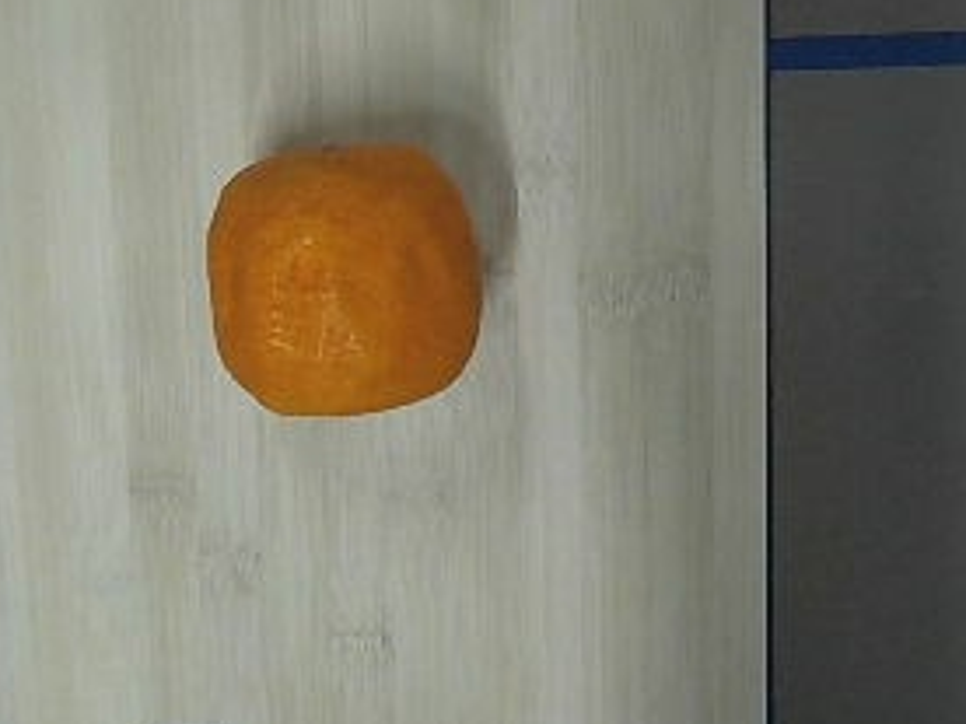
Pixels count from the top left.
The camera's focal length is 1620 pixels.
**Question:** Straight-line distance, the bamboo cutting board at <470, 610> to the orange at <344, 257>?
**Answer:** Approximately 14.0 cm

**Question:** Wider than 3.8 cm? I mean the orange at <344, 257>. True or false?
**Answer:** True

